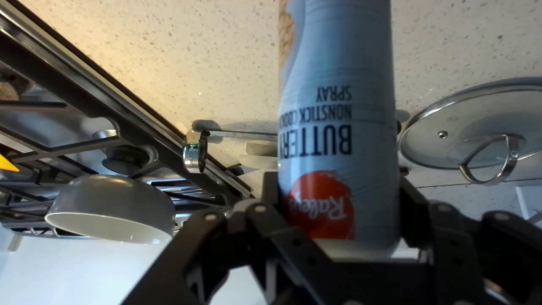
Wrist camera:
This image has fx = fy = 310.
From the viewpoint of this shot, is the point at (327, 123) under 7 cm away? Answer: nope
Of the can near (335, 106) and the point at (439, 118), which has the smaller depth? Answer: the can near (335, 106)
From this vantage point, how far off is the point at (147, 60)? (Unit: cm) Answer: approx. 29.3 cm
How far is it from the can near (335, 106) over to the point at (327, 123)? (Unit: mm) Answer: approx. 8 mm
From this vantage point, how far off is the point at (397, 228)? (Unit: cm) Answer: approx. 13.0 cm
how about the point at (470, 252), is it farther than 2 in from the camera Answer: yep
